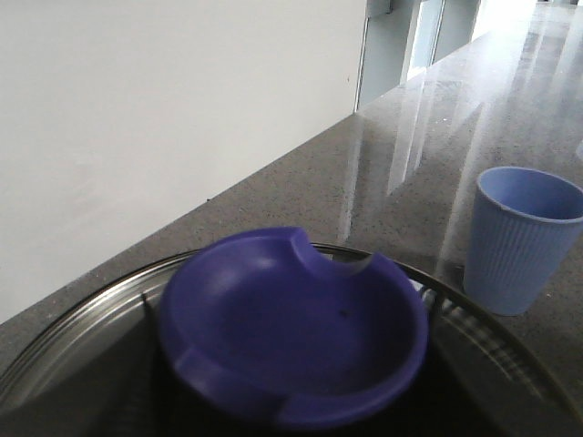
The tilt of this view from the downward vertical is 55 degrees.
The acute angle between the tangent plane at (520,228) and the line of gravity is 8 degrees.
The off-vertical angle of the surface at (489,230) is 5 degrees.
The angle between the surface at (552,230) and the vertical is 7 degrees.
